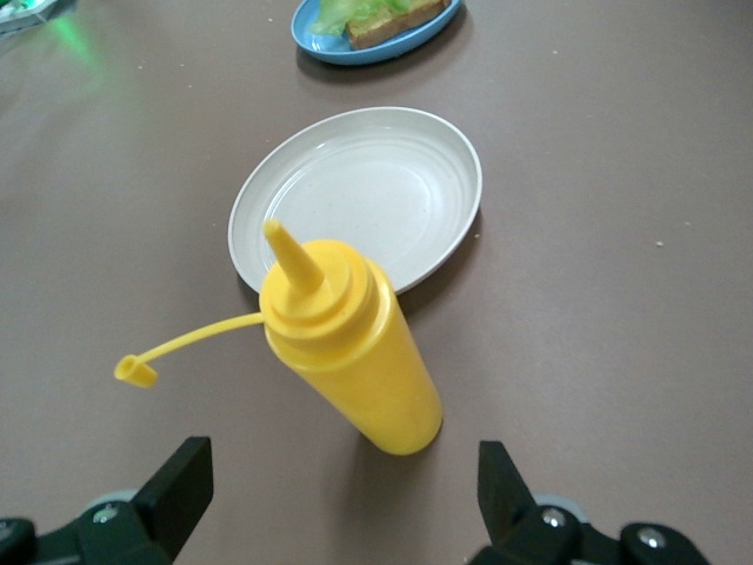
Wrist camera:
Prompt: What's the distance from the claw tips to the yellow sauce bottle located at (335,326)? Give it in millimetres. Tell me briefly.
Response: The yellow sauce bottle located at (335,326) lies roughly 52 mm from the fingertips.

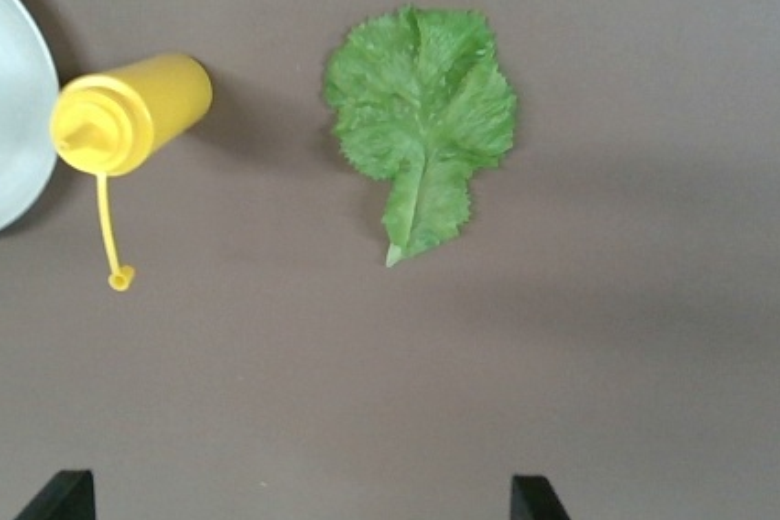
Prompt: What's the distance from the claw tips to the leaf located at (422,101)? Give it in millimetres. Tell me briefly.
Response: The leaf located at (422,101) lies roughly 316 mm from the fingertips.

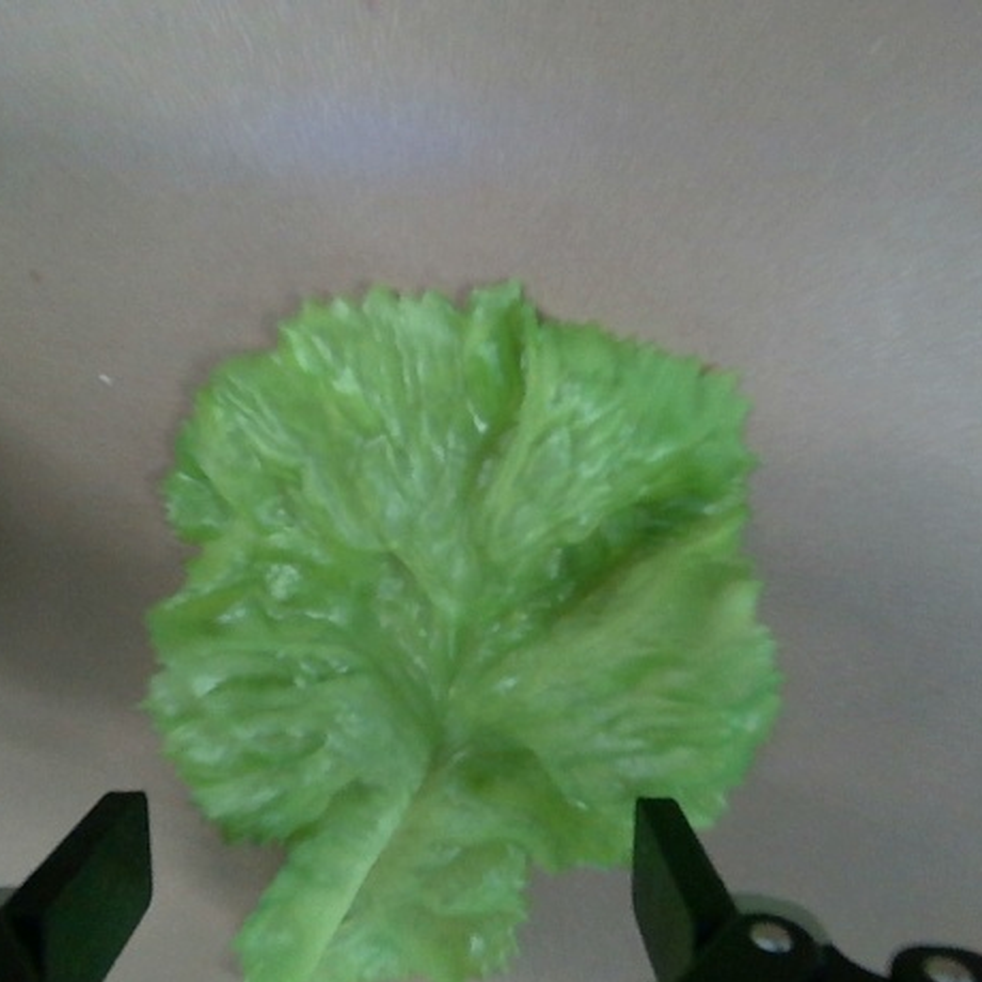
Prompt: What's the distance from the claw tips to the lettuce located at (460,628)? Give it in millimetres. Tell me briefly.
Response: The lettuce located at (460,628) lies roughly 41 mm from the fingertips.

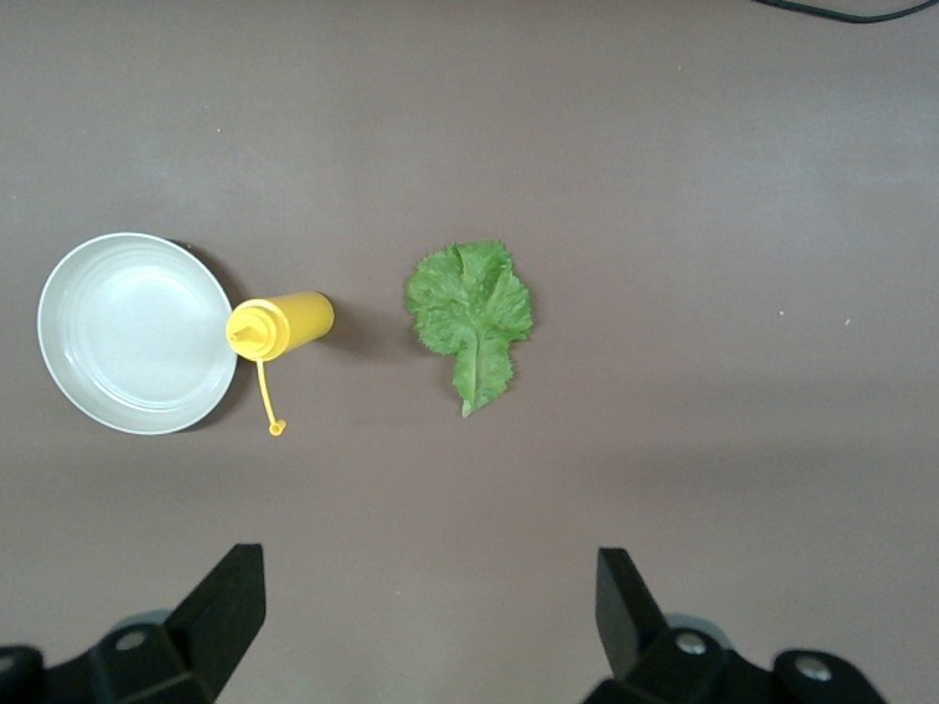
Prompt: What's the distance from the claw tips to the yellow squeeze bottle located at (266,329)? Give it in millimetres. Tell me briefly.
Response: The yellow squeeze bottle located at (266,329) lies roughly 300 mm from the fingertips.

